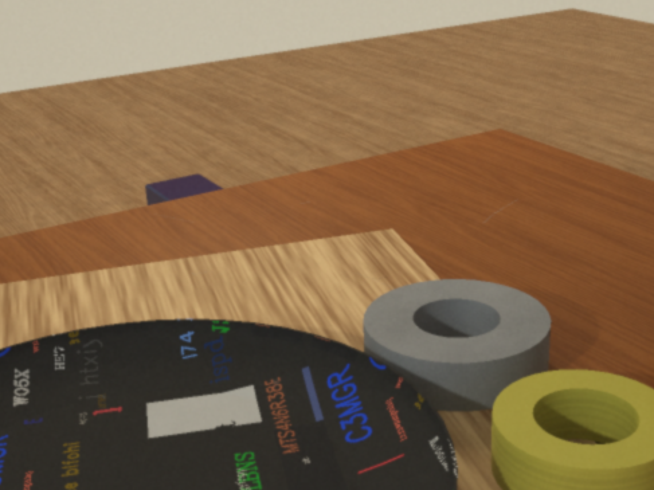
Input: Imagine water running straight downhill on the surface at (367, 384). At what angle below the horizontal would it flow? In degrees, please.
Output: 32°
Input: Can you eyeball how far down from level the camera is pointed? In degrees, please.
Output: 22°
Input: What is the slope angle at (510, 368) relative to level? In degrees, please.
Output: 90°
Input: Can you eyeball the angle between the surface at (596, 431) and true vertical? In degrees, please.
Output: 0°
